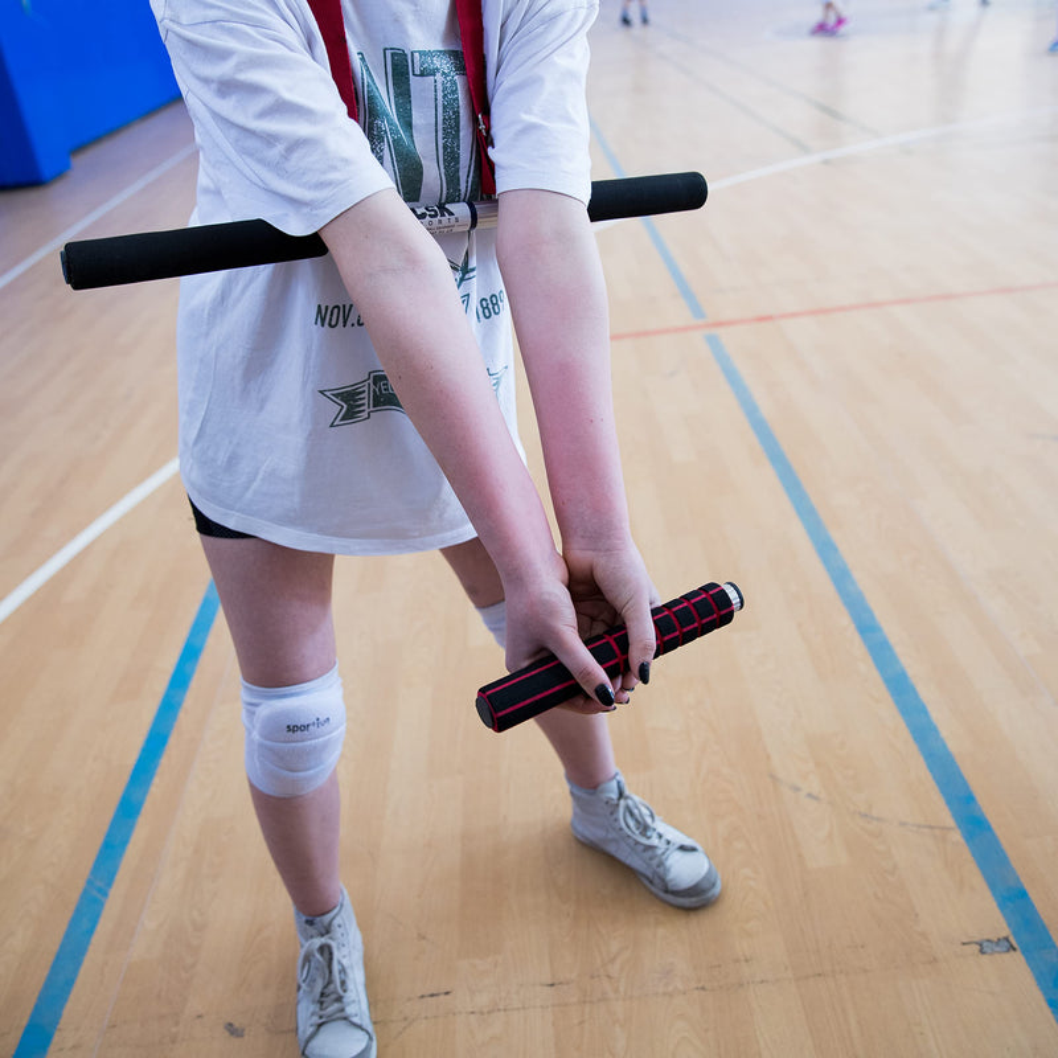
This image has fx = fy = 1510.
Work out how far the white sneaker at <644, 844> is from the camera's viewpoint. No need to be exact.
Roughly 6 feet
